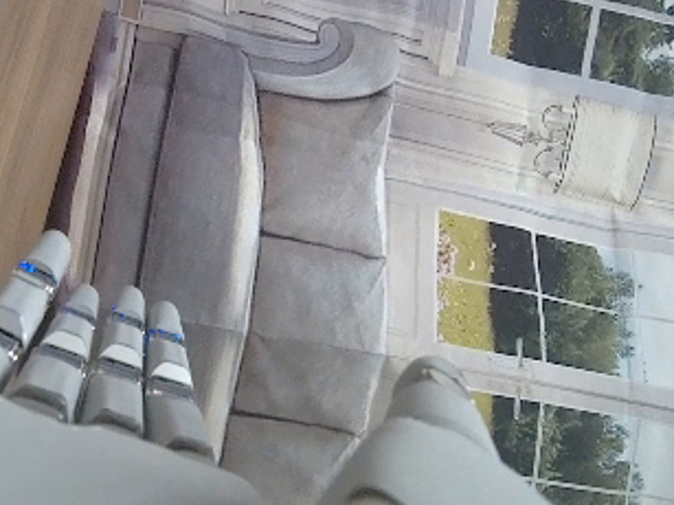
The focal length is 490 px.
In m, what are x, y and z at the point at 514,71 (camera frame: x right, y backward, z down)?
(0.202, -0.716, -0.201)

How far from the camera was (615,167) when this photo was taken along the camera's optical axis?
0.762m

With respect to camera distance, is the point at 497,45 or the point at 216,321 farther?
the point at 497,45

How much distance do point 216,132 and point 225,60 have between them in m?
0.081

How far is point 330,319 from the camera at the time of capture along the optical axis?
0.545m

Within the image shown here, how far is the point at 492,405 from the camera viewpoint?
0.596 metres

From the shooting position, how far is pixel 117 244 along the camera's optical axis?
0.488 metres

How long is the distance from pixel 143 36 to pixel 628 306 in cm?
65.3

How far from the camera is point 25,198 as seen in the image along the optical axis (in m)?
0.384

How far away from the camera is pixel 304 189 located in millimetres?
582

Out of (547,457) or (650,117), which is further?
(650,117)

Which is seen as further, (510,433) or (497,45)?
(497,45)

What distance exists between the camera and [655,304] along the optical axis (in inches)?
28.56

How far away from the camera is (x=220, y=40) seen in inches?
22.84

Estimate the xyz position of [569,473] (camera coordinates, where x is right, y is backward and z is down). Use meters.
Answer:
(0.251, -0.623, 0.235)

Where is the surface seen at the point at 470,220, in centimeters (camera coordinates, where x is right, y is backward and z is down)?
(14.8, -66.4, -3.1)

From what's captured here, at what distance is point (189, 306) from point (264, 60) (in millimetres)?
284

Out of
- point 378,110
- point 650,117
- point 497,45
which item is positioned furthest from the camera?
point 650,117

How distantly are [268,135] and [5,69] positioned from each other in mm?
325

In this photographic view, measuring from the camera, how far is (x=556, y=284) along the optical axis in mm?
682

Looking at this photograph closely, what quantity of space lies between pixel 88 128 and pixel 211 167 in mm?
142

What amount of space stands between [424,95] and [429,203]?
12.4 centimetres

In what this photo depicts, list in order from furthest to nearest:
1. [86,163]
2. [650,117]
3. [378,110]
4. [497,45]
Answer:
[650,117], [497,45], [378,110], [86,163]
